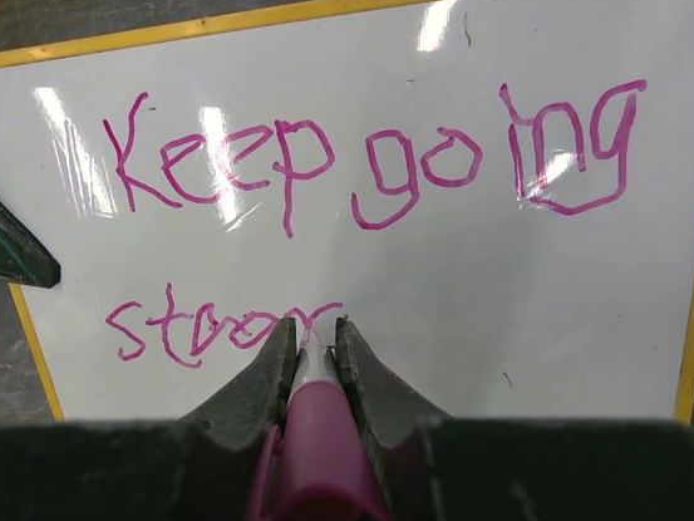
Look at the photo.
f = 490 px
In terms of distance from the camera, does the pink marker at [320, 462] exceed point [333, 294]? Return a boolean.
Answer: False
By what amount is point [333, 227] deeper than point [560, 64] in millimeters? Tell me briefly.
Answer: Around 31mm deeper.
What's the range from the camera to point [168, 294] in millimeters? Tell me briefly.
Answer: Roughly 218mm.
Find the depth of point [64, 332]. Give it in millimeters. Answer in a sentence.
Answer: Point [64, 332] sits about 236mm away.
If I'm looking through this camera, how far away is point [138, 52] in millimeters? Tell me briefly.
Answer: About 186mm from the camera.
